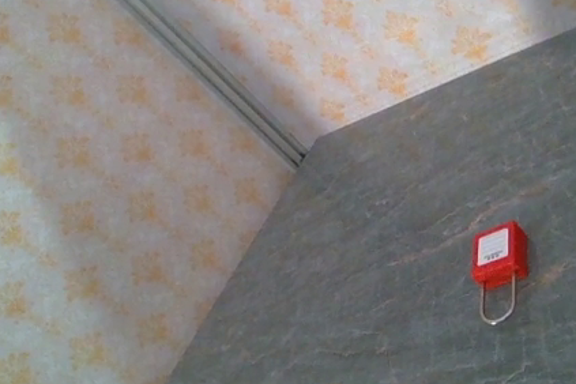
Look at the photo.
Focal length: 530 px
Query: Which side of the red padlock at (500, 264), left or right in the image, would need padding to protect it from a sideways knock against the thin metal strip at (279, 135)?
Result: Left.
Query: Want the red padlock at (500, 264) closer to the image centre? Push it from which side, right or left?
Result: Right.
